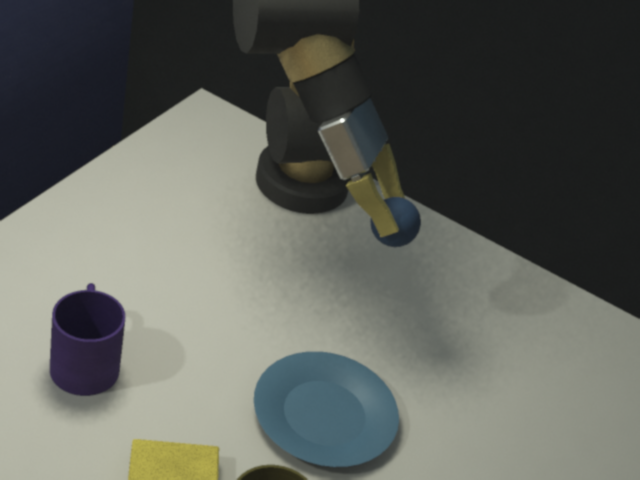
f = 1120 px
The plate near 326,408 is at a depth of 1.26 meters.
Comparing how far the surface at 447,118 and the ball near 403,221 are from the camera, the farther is the surface at 447,118.
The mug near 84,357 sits 1.17 meters from the camera.
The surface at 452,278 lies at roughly 1.48 meters from the camera.
